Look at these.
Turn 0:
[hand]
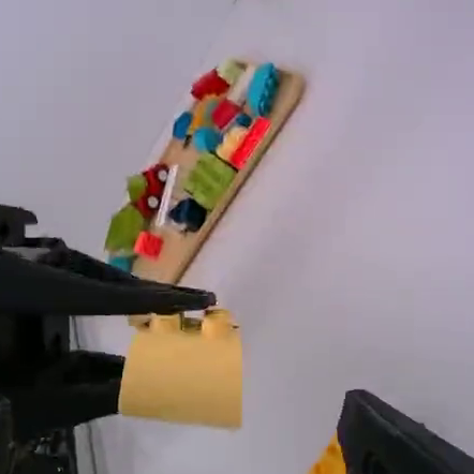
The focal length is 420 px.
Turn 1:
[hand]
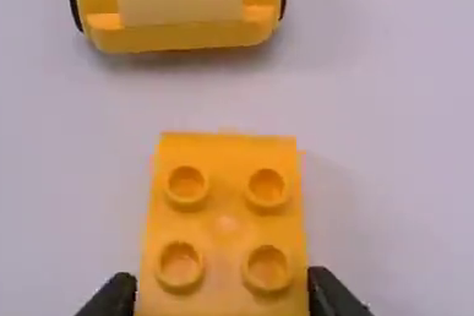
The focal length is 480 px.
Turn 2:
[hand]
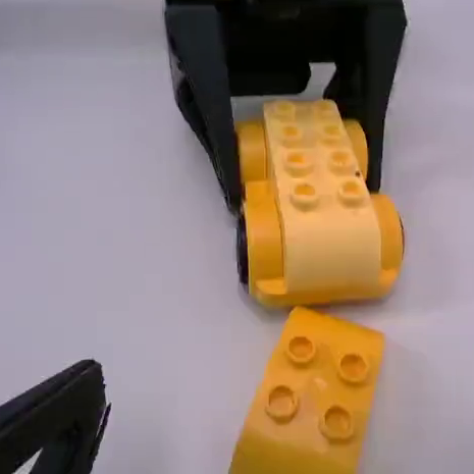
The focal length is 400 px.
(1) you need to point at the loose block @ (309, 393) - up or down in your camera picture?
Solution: down
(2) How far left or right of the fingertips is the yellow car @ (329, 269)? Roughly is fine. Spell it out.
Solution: right by one centimetre
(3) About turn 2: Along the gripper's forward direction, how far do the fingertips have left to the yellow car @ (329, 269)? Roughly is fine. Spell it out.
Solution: five centimetres
